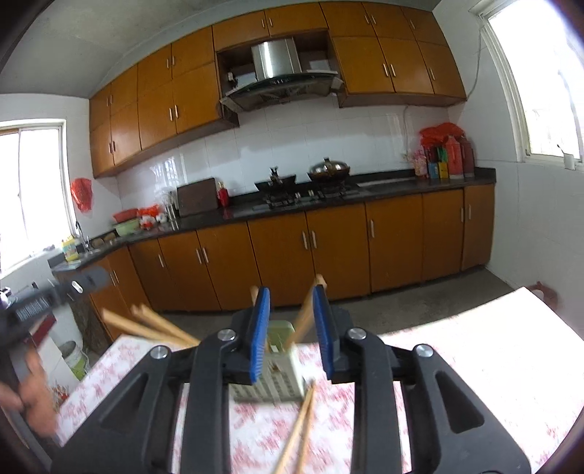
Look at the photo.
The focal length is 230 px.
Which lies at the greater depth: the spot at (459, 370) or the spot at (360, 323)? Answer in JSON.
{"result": "spot at (360, 323)"}
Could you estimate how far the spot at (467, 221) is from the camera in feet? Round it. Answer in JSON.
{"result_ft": 4}
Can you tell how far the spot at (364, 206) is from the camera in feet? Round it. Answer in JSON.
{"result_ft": 4}
